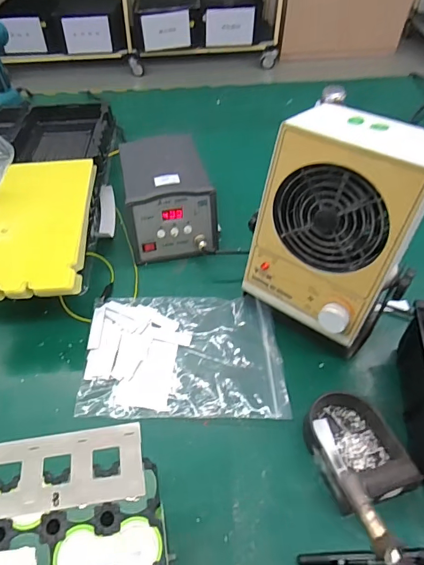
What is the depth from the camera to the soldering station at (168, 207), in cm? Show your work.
Edges: (159, 136), (180, 258)
Physical size across the view ≈ 19.8 cm
Size in the image = √((180 - 159)² + (258 - 136)²) = 124 px
Focal length ≈ 410 px
Depth = focal length × physical size / size in the image = 410 × 19.8 / 124 = 65.5 cm
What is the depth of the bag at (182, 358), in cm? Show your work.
Edges: (85, 356), (281, 358)
Physical size across the view ≈ 24.1 cm
Size in the image = √((281 - 85)² + (358 - 356)²) = 196 px
Depth = focal length × physical size / size in the image = 410 × 24.1 / 196 = 50.4 cm
